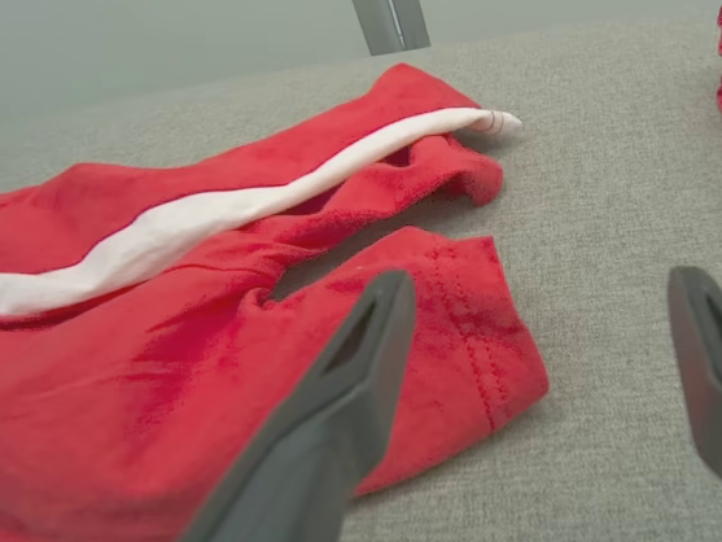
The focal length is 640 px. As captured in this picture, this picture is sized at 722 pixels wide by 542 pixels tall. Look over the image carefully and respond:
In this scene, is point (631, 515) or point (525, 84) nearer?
point (631, 515)

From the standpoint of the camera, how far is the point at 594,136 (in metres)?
0.261

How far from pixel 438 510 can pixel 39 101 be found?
795 mm

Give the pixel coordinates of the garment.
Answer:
[117, 354]

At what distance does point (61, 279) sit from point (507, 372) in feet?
0.506

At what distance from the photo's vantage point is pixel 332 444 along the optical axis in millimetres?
80

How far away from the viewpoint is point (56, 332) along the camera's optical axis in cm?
21.1

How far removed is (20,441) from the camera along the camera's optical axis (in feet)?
0.628

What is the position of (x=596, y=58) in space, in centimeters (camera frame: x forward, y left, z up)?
(31.0, -12.0, 11.0)

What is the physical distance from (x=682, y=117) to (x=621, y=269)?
0.317ft

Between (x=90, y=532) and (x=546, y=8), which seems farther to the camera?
(x=546, y=8)

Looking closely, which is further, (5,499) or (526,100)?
(526,100)

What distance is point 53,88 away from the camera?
2.635 feet

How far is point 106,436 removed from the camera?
18.7 cm

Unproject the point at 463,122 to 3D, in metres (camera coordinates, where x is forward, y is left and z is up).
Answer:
(0.252, -0.040, 0.059)

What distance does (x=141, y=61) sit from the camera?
74.9 cm

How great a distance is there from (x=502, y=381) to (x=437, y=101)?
0.142 meters

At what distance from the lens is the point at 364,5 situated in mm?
644
